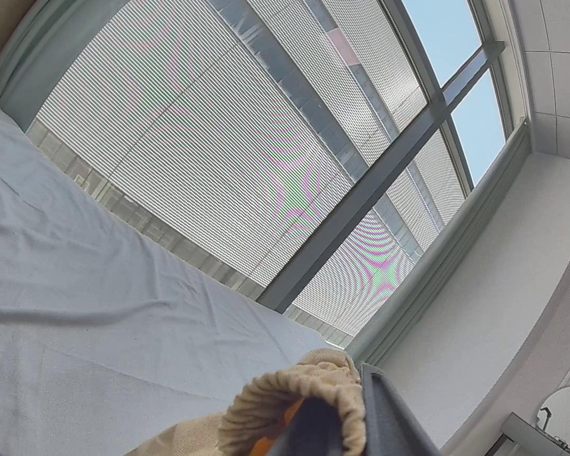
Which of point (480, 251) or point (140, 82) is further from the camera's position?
point (480, 251)

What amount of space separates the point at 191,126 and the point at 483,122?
218.5cm

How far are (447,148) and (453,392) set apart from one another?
5.693 ft

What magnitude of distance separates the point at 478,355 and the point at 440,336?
1.053ft

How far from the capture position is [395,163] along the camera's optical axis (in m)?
1.447

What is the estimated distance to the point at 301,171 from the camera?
1.358 meters

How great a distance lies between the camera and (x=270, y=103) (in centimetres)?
117.5

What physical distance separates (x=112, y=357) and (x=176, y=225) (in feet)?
2.694

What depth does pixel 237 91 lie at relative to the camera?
109.9cm

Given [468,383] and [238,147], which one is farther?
[468,383]

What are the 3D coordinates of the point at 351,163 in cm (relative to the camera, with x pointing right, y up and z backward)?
(37.0, 37.0, -147.6)

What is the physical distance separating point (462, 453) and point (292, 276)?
2125mm

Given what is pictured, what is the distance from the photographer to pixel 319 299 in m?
1.598

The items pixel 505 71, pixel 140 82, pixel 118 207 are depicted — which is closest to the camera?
pixel 140 82

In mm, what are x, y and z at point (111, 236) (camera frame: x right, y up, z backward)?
(-535, -24, -785)

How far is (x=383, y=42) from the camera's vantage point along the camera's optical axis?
4.147ft

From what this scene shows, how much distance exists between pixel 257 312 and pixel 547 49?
102.22 inches

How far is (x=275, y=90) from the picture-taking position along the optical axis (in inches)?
45.67

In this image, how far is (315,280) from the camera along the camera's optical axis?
59.68 inches

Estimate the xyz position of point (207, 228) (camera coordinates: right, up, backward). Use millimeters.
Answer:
(-358, -3, -1262)

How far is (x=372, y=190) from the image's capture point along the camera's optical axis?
1440 millimetres

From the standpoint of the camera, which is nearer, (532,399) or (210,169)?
(210,169)

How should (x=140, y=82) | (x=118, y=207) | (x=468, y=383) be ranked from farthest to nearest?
(x=468, y=383), (x=118, y=207), (x=140, y=82)
